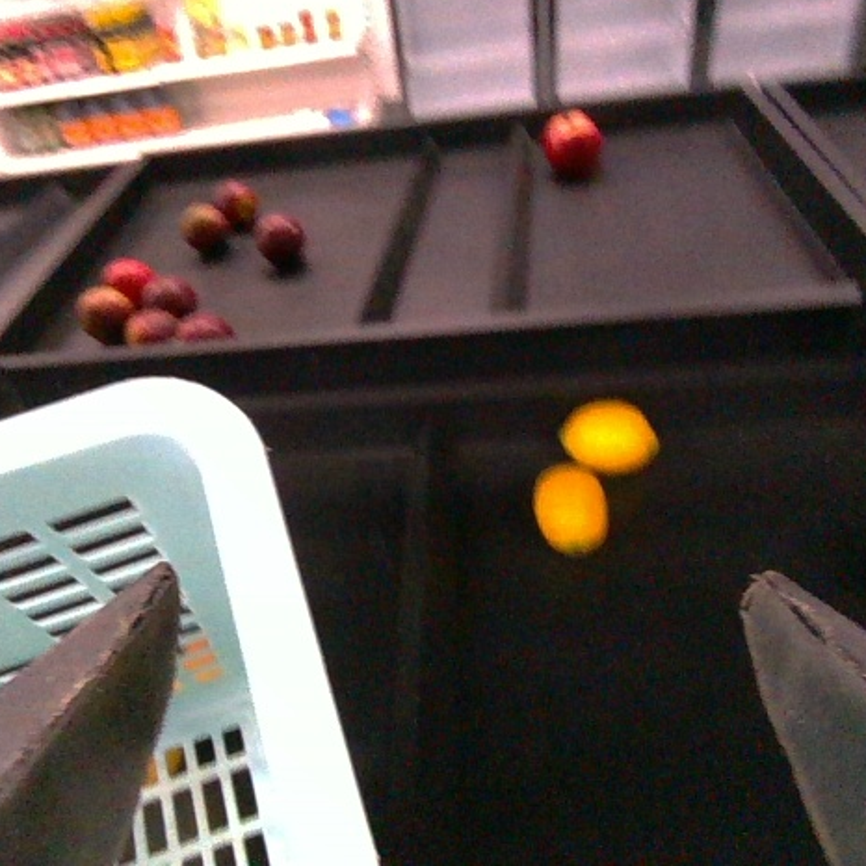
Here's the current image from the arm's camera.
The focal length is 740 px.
<question>Teleop here, how wide is the small yellow fruit at (571, 508) so I can set the jaws in centimetres?</question>
<answer>6.5</answer>
